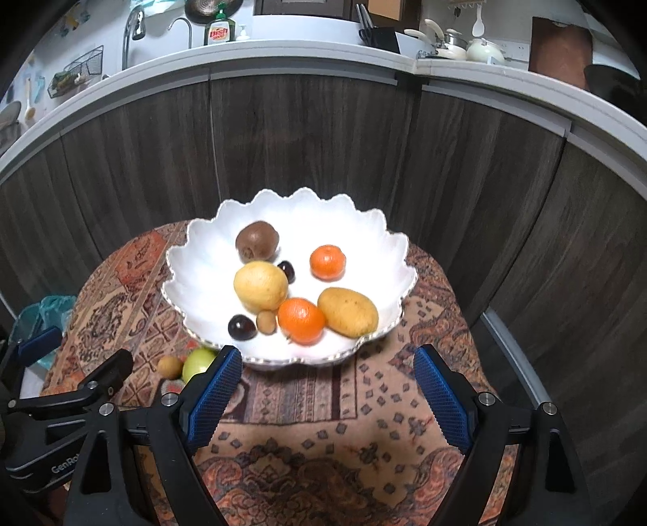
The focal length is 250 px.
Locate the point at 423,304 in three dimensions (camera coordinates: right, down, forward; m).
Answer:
(0.125, 0.033, 0.308)

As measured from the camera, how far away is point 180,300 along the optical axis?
0.22 metres

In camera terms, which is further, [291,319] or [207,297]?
[207,297]

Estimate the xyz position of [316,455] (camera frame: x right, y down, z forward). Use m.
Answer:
(-0.009, 0.151, 0.173)

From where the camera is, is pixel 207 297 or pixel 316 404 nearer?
pixel 316 404

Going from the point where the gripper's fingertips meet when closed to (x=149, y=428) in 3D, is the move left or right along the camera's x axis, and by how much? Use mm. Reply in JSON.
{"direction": "left", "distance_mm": 56}

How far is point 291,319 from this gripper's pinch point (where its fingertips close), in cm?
10.4

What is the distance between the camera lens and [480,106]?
0.28m

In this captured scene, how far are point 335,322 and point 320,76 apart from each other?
0.47m

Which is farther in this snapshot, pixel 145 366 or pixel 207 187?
pixel 207 187

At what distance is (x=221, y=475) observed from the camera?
148 millimetres

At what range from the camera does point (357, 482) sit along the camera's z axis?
0.509ft

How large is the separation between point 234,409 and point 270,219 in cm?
26.9

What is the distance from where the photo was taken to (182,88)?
313 mm

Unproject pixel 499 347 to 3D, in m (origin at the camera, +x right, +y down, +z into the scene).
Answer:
(0.304, 0.122, 0.350)

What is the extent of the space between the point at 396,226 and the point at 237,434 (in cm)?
60.6

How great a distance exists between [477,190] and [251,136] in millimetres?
444

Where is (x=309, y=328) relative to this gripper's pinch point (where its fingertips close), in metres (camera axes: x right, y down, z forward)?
(-0.017, 0.010, 0.098)

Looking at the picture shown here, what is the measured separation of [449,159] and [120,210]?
0.73 meters

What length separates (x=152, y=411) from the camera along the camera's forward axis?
5.9cm

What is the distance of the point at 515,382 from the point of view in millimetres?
309

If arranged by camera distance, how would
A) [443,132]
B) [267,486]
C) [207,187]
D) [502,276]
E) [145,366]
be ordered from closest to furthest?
[267,486] → [145,366] → [502,276] → [443,132] → [207,187]

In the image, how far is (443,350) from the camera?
0.836 feet

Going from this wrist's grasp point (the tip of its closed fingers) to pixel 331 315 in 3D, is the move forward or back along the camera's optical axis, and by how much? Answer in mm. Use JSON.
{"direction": "forward", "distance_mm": 113}

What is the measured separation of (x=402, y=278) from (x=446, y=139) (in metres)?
0.33

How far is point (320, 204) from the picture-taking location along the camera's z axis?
0.37 m

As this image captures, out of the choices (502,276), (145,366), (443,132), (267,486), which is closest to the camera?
(267,486)
